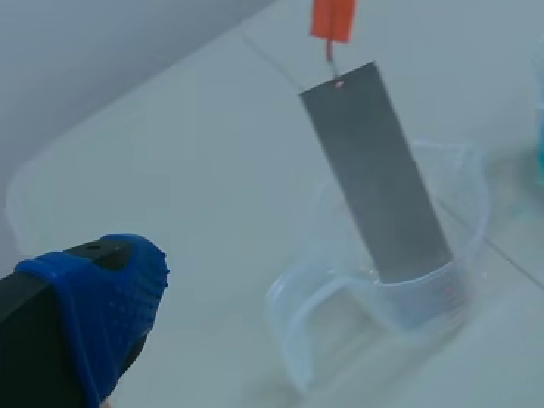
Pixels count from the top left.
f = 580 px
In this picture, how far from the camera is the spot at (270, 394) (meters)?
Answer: About 0.341 m.
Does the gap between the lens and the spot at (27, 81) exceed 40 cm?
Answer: Yep.
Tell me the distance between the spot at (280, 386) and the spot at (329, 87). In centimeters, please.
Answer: About 17.6 cm.
